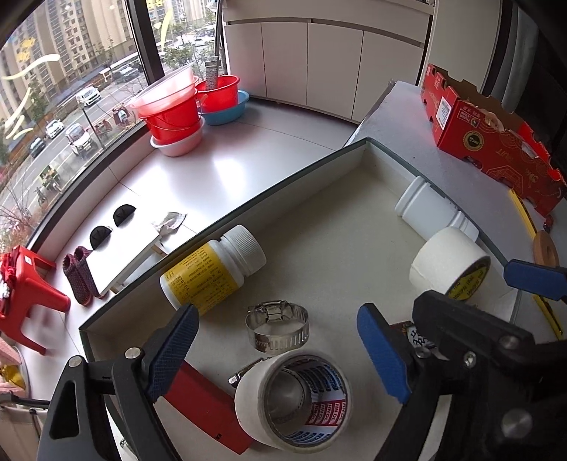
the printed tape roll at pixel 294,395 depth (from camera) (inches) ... 4.1
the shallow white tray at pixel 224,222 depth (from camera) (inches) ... 5.6
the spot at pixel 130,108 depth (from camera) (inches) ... 38.0
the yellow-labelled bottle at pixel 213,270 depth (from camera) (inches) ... 4.7
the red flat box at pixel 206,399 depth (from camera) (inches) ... 3.6
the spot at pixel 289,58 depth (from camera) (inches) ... 39.6
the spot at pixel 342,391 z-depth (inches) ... 3.5
